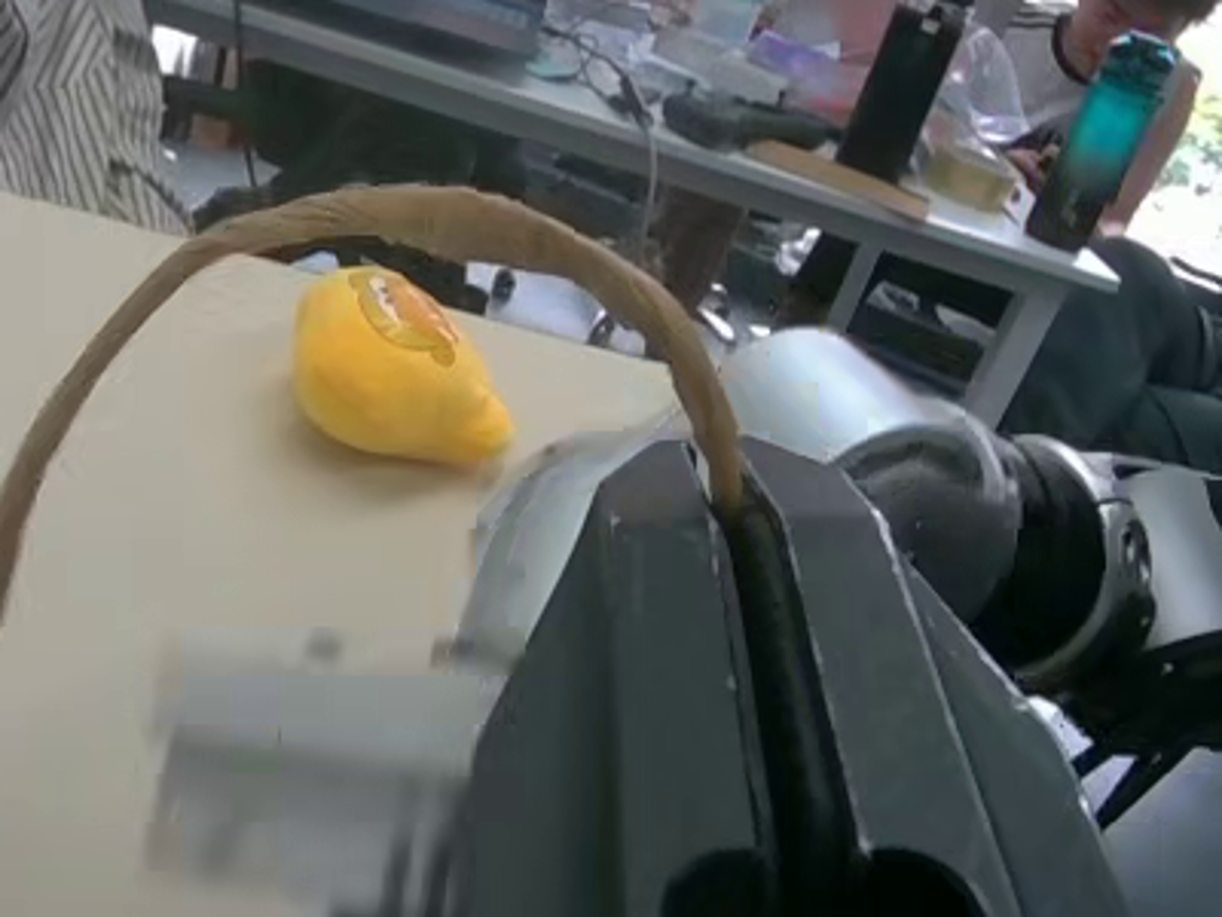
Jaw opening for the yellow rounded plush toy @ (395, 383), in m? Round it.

0.07 metres

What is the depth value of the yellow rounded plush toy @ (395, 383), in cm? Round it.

49 centimetres

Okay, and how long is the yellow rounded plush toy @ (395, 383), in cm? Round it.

10 centimetres

